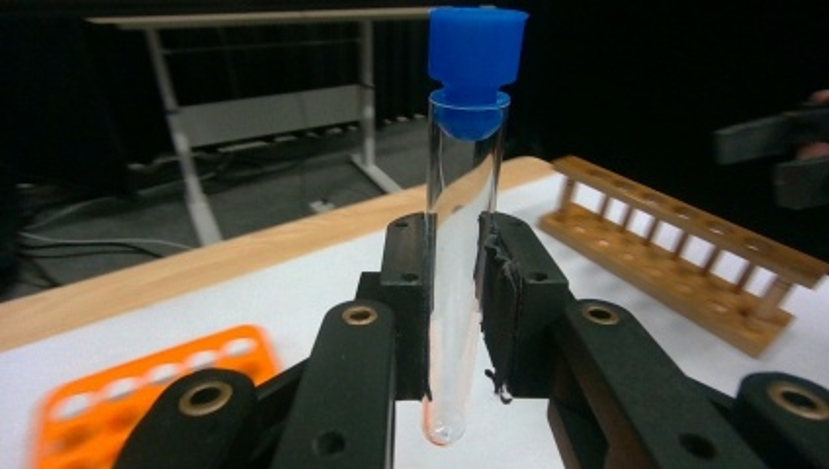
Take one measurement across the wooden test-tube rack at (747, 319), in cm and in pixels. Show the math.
True span ~ 9.0 cm
Opposite edges: (656, 297), (695, 207)
Apparent span = sqrt((695 - 656)**2 + (297 - 207)**2) = 98 px
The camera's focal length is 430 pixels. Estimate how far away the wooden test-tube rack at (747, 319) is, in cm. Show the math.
Depth = focal length * true span / apparent span = 430 * 9.0 / 98 = 39.5 cm
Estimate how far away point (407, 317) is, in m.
0.079
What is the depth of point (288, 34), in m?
1.803
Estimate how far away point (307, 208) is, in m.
1.723
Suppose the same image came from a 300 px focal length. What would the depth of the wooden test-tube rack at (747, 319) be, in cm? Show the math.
Depth = focal length * true span / apparent span = 300 * 9.0 / 98 = 27.6 cm
